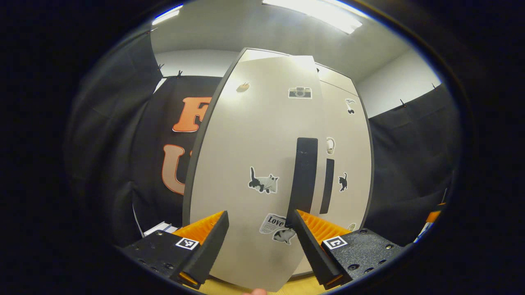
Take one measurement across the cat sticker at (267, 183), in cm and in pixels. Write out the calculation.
True span ≈ 5.4 cm
Edges: (250, 177), (277, 187)
Span in pixels = √((277 - 250)² + (187 - 177)²) = 29 px
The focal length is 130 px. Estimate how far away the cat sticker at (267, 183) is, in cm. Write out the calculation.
Distance = focal length × true span / span in pixels = 130 × 5.4 / 29 = 24.2 cm
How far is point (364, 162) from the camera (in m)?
0.288
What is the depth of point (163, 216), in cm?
54.1
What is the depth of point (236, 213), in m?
0.217
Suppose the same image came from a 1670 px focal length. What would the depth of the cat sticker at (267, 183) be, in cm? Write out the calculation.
Distance = focal length × true span / span in pixels = 1670 × 5.4 / 29 = 311.0 cm
